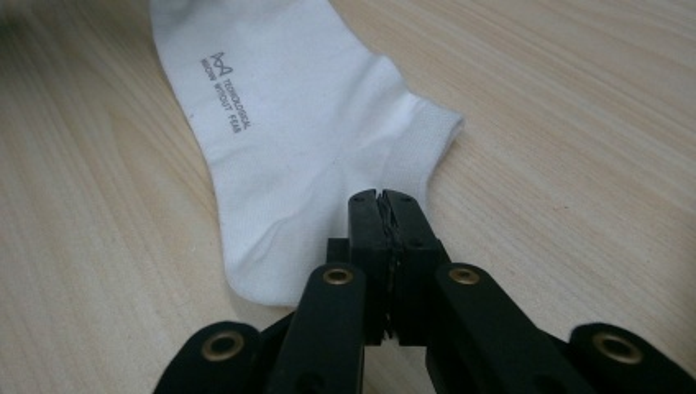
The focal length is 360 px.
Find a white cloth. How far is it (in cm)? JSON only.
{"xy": [315, 128], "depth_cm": 12.3}
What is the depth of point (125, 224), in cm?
12.4
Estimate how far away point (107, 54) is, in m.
0.166
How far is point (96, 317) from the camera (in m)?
0.109
